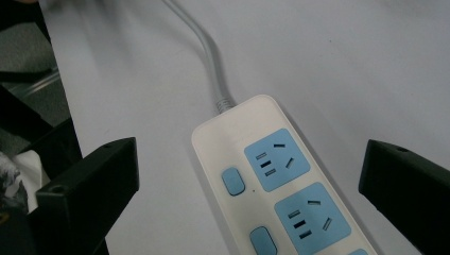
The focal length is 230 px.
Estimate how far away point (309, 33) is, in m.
0.222
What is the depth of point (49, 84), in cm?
119.1
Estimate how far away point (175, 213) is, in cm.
18.6
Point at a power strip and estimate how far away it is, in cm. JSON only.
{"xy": [271, 180], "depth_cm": 15.2}
